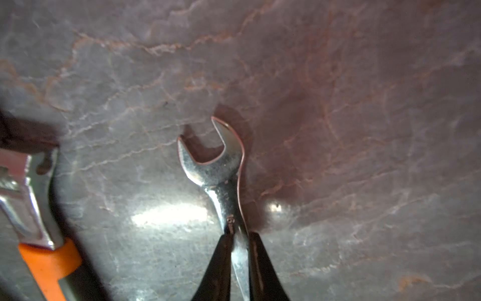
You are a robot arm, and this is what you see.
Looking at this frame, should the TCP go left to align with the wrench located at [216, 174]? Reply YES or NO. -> YES.
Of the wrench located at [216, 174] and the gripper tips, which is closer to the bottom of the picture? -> The gripper tips are nearer the bottom of the picture than the wrench located at [216, 174].
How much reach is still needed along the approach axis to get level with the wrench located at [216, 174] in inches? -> Approx. 0.5 in.
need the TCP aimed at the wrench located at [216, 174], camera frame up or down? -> The gripper should go up.
